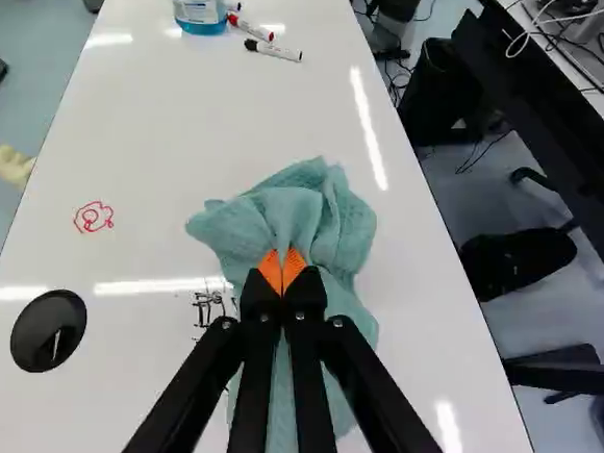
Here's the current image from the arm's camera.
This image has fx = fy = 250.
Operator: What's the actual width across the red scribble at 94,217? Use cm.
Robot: 5.4
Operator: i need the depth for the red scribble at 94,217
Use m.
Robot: 0.345
